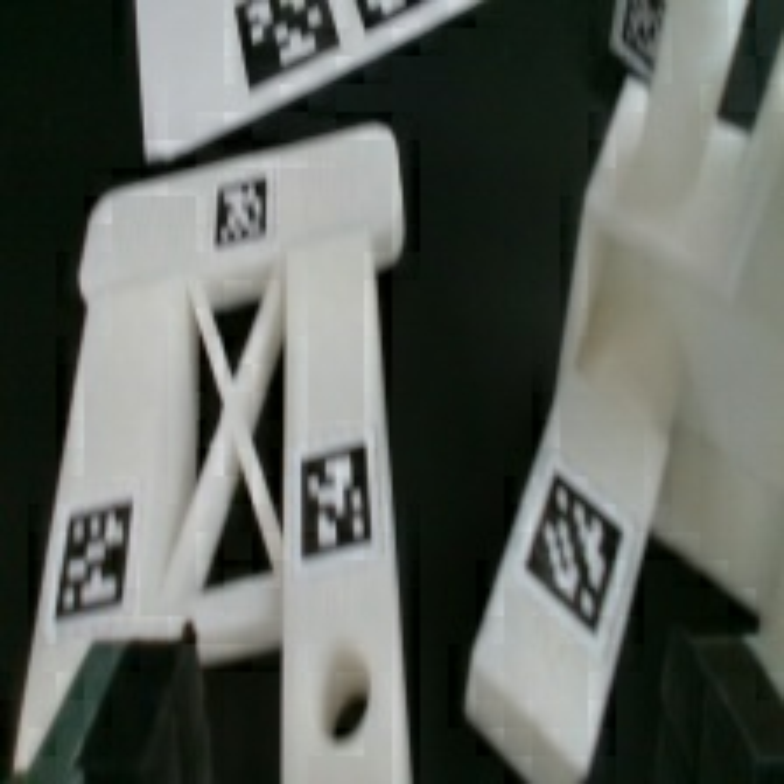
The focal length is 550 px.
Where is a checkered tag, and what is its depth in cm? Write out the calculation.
Position in the image: (96, 540)
Endpoints: (65, 556), (124, 563)
Size in pixels = √((124 - 65)² + (563 - 556)²) = 59 px
Physical size ≈ 1.8 cm
Depth = focal length × physical size / size in pixels = 550 × 1.8 / 59 = 16.8 cm
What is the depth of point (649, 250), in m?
0.130
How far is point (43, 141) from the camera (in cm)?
28.1
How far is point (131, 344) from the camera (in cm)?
19.1
